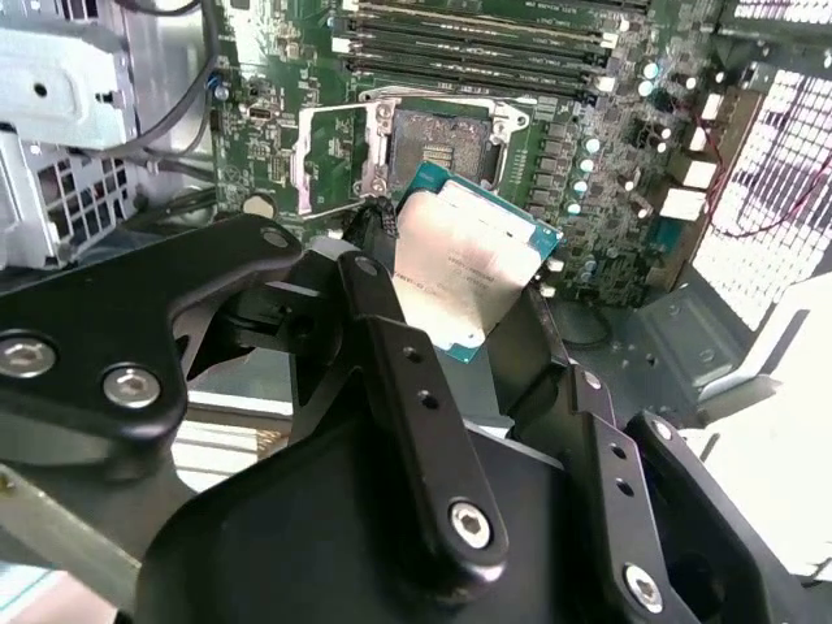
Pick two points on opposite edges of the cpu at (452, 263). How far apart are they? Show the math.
Real size ≈ 4.1 cm
Opposite edges: (399, 234), (517, 300)
Size in pixels = √((517 − 399)² + (300 − 234)²) = 135 px
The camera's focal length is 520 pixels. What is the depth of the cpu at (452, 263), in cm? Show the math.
Depth = focal length × real size ÷ size in pixels = 520 × 4.1 ÷ 135 = 15.8 cm
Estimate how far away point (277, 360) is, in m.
0.278
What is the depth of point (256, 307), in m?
0.104
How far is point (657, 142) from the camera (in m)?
0.308
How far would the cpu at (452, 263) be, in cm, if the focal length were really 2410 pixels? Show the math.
Depth = focal length × real size ÷ size in pixels = 2410 × 4.1 ÷ 135 = 73.2 cm
